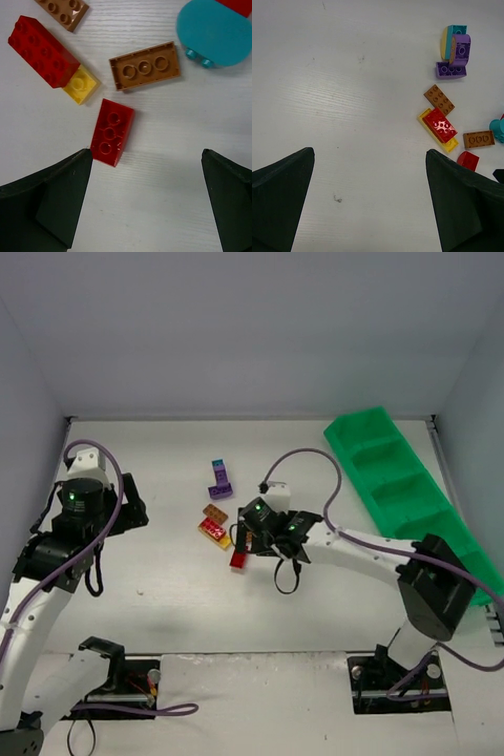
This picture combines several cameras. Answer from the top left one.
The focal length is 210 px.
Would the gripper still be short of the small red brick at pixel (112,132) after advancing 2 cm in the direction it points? yes
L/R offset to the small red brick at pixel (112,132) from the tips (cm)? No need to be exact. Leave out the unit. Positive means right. -3
